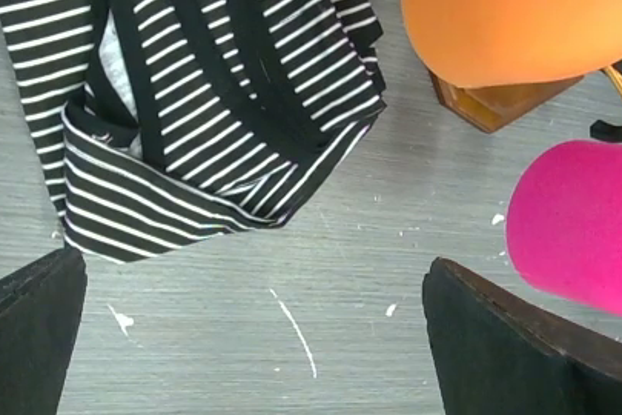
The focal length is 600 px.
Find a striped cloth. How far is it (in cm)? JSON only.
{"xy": [191, 46], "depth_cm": 33.7}
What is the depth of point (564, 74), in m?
0.231
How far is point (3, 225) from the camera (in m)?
0.338
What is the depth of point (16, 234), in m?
0.342
